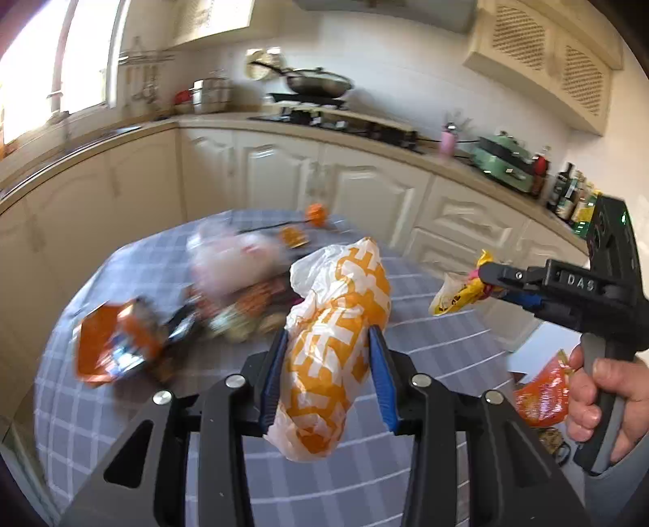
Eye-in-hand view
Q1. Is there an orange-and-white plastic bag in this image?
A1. Yes.

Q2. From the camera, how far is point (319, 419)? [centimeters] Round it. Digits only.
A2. 9

